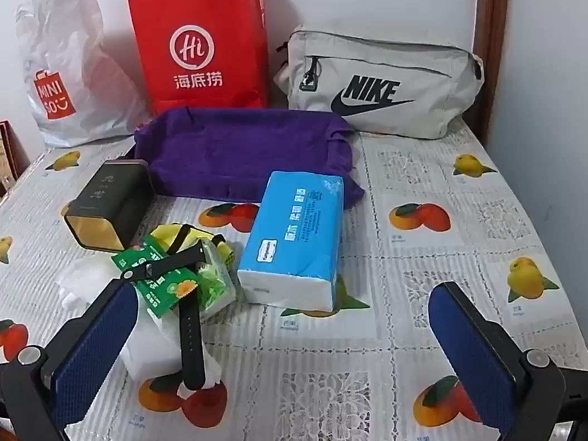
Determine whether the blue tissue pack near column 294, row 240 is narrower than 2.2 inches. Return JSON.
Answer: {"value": false}
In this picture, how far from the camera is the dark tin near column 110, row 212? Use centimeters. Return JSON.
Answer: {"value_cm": 37.0}
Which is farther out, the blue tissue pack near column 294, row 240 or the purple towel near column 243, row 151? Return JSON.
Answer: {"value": "purple towel"}
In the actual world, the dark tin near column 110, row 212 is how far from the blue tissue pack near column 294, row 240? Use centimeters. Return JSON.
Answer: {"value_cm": 22.1}
